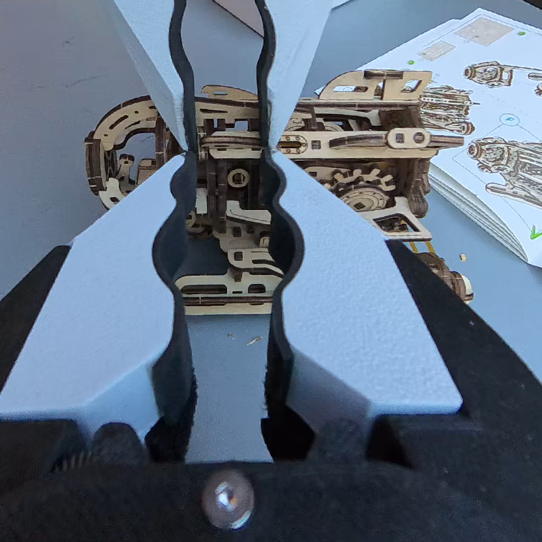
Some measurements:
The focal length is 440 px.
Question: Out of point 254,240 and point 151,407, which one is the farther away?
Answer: That would be point 254,240.

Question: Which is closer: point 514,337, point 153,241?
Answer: Point 153,241 is nearer the lens.

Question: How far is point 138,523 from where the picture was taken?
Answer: 5.3 cm.

